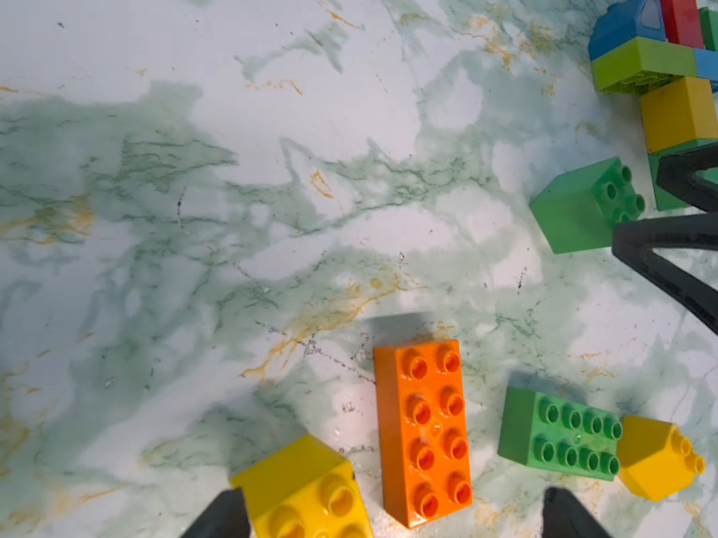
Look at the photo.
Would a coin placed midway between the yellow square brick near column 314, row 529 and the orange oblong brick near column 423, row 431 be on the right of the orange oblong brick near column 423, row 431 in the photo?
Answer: no
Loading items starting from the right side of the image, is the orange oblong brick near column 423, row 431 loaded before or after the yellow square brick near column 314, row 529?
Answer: before
